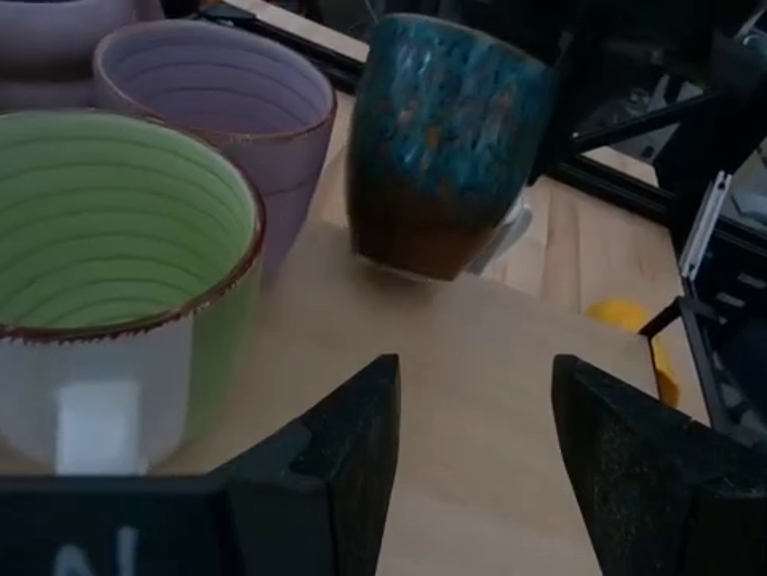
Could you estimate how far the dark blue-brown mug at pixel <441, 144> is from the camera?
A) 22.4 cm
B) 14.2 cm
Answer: A)
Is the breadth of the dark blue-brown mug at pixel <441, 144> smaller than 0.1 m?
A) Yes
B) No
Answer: A)
